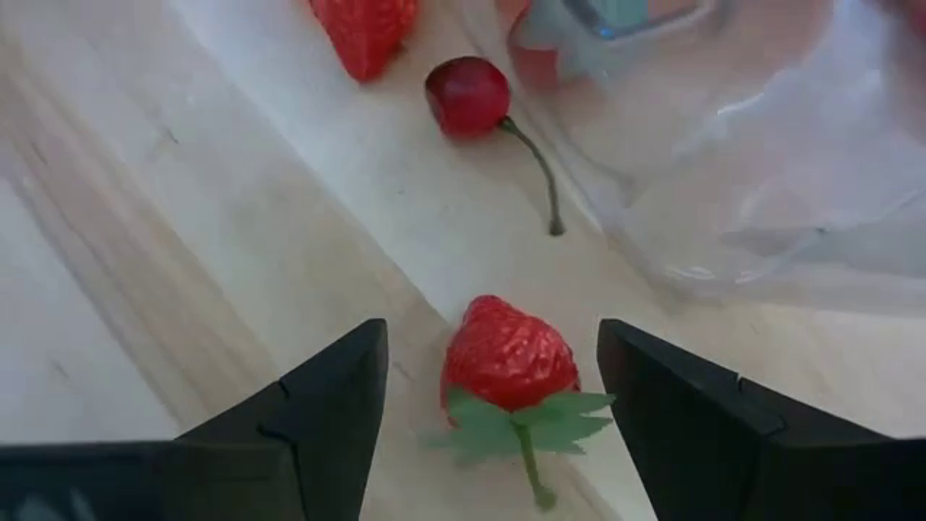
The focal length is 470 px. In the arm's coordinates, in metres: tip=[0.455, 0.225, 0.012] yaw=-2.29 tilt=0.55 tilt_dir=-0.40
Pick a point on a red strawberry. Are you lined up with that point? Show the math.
Red strawberry: pixel (507, 356)
Spot straight below the gripper: (507, 338)
Offset right in the image: about 0.000 m
Offset up in the image: about -0.004 m
Image right, in the arm's axes = (cos(yaw), sin(yaw)) = (cos(-2.29), sin(-2.29)) = (-0.659, -0.752)
Image up, in the arm's axes = (-sin(yaw), cos(yaw)) = (0.752, -0.659)
Move = offset right * image right + offset up * image up = 0.000 * (-0.659, -0.752) + (-0.004) * (0.752, -0.659) = (-0.003, 0.003) m
New position = tip + move = (0.455, 0.225) + (-0.003, 0.003) = (0.452, 0.228) m
Length of the move = sqrt((-0.003)^2 + 0.003^2) = 0.004 m
Lined up (within 0.02 m)? 0.004 < 0.02, so yes
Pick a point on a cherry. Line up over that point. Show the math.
Cherry: pixel (466, 96)
Spot straight below the gripper: (507, 338)
Offset right in the image: about -0.010 m
Offset up in the image: about 0.059 m
Image right, in the arm's axes = (cos(yaw), sin(yaw)) = (cos(-2.29), sin(-2.29)) = (-0.659, -0.752)
Image up, in the arm's axes = (-sin(yaw), cos(yaw)) = (0.752, -0.659)
Move = offset right * image right + offset up * image up = -0.010 * (-0.659, -0.752) + 0.059 * (0.752, -0.659) = (0.051, -0.031) m
New position = tip + move = (0.455, 0.225) + (0.051, -0.031) = (0.506, 0.194) m
Length of the move = sqrt(0.051^2 + (-0.031)^2) = 0.060 m
Lined up already (within 0.02 m)? 0.060 >= 0.02, so no
